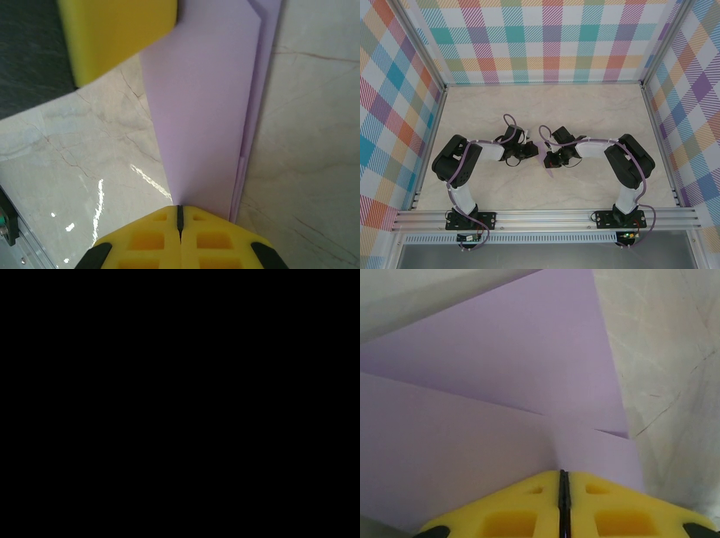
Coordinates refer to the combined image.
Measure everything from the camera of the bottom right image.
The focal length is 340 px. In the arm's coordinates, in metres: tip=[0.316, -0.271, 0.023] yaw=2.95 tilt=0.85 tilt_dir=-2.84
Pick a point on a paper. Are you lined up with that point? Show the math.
Paper: pixel (480, 378)
Spot straight below the gripper: (553, 484)
Offset right in the picture ~ -0.023 m
Offset up in the picture ~ 0.033 m
Picture right, in the arm's axes = (cos(yaw), sin(yaw)) = (cos(2.95), sin(2.95)) = (-0.982, 0.190)
Picture up, in the arm's axes = (-sin(yaw), cos(yaw)) = (-0.190, -0.982)
Move = offset right * picture right + offset up * picture up = -0.023 * (-0.982, 0.190) + 0.033 * (-0.190, -0.982) = (0.016, -0.037) m
Target = tip + move = (0.316, -0.271) + (0.016, -0.037) = (0.332, -0.308) m
Distance to move = sqrt(0.016**2 + (-0.037)**2) = 0.040 m
Lined up (within 0.02 m)? 0.040 >= 0.02, so no
